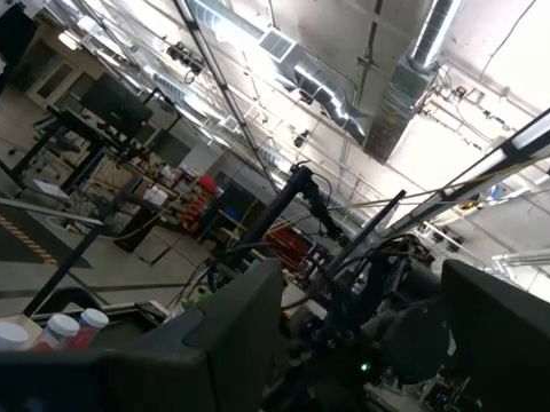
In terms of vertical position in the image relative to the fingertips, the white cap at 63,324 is further down.
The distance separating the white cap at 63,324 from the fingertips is 0.37 m.
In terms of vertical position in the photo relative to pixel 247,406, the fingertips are further up.
